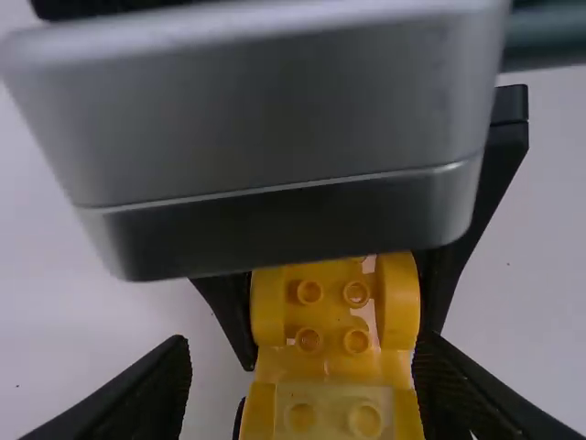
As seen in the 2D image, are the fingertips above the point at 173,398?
Yep.

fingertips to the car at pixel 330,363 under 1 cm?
Nope.

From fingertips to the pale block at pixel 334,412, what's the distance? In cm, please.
2.1

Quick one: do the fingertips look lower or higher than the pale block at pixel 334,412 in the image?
Higher.

